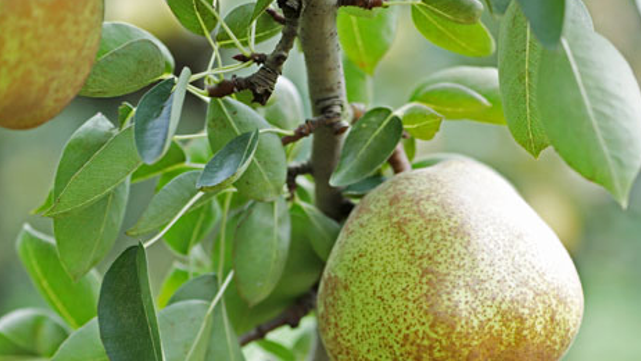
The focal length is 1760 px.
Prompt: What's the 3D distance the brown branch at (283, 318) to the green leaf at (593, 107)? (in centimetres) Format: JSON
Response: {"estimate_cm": 17.5}

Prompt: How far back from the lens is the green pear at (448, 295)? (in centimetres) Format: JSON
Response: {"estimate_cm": 49.2}

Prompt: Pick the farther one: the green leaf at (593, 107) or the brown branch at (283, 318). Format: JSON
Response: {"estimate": "brown branch"}

